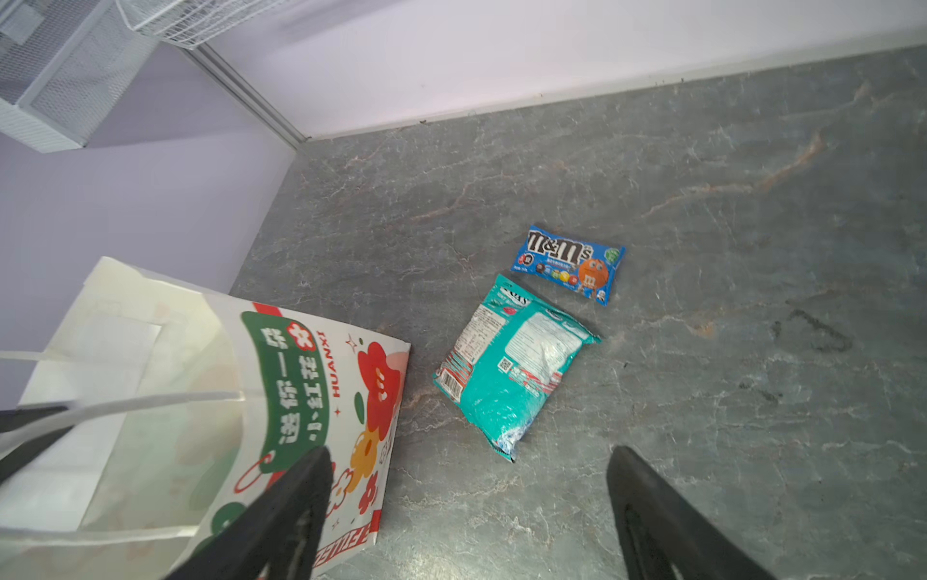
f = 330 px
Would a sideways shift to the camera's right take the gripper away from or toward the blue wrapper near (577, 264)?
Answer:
toward
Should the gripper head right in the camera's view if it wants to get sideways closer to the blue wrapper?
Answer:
yes
